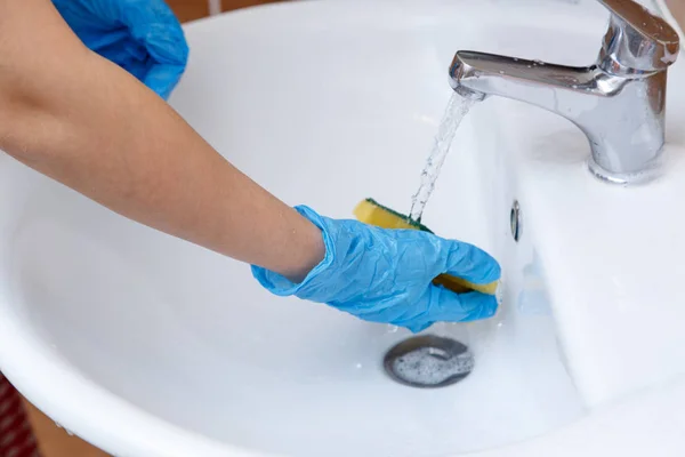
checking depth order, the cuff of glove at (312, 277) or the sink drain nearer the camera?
The cuff of glove

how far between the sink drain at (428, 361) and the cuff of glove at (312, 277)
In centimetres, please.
16.6 cm

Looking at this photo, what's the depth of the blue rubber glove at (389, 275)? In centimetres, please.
82.8 cm

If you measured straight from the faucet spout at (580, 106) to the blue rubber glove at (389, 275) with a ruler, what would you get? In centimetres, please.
17.2 cm

